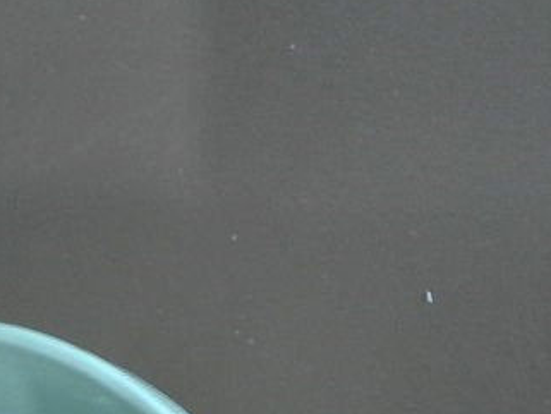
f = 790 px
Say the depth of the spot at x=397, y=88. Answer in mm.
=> 204 millimetres
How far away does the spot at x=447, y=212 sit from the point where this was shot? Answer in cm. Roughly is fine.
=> 20 centimetres
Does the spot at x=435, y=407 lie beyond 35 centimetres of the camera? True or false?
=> False
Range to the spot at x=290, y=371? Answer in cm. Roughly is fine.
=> 20 centimetres
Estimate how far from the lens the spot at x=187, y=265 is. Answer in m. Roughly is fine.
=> 0.21 metres
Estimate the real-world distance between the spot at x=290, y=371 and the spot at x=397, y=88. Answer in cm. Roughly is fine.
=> 8 centimetres
